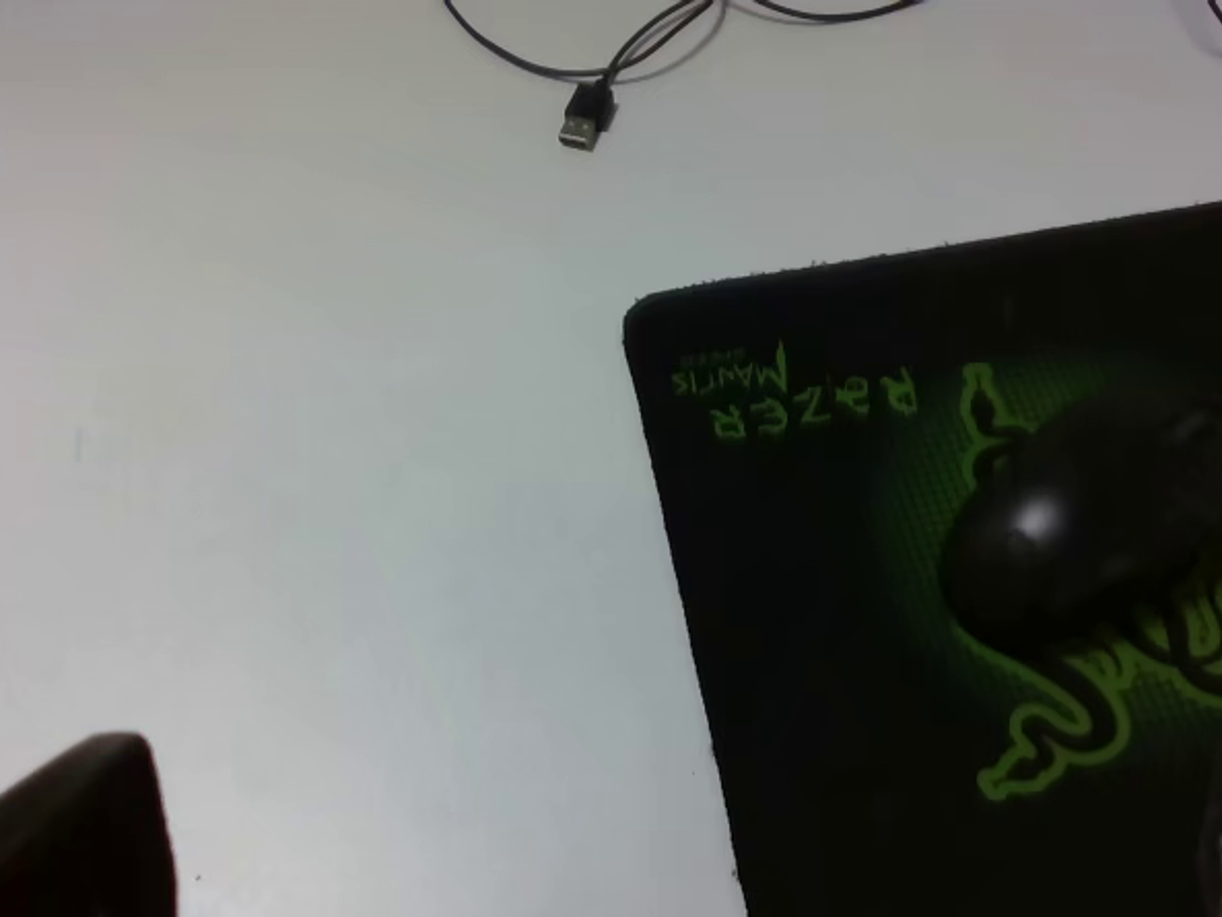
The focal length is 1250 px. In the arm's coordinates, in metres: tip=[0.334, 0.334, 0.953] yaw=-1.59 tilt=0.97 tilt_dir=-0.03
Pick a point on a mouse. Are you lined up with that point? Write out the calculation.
Mouse: at (1136, 489)
Going straight down, the gripper lands: below the image
Offset right in the image ≈ 0.143 m
Offset up in the image ≈ 0.155 m
Image right, in the arm's axes = (cos(yaw), sin(yaw)) = (cos(-1.59), sin(-1.59)) = (-0.019, -1.000)
Image up, in the arm's axes = (-sin(yaw), cos(yaw)) = (1.000, -0.019)
Move = offset right × image right + offset up × image up = 0.143 × (-0.019, -1.000) + 0.155 × (1.000, -0.019) = (0.152, -0.146) m
Goal = tip + move = (0.334, 0.334) + (0.152, -0.146) = (0.486, 0.188) m
Length of the move = √(0.152² + (-0.146)²) = 0.211 m
Lined up (within 0.02 m)? 0.211 ≥ 0.02, so no
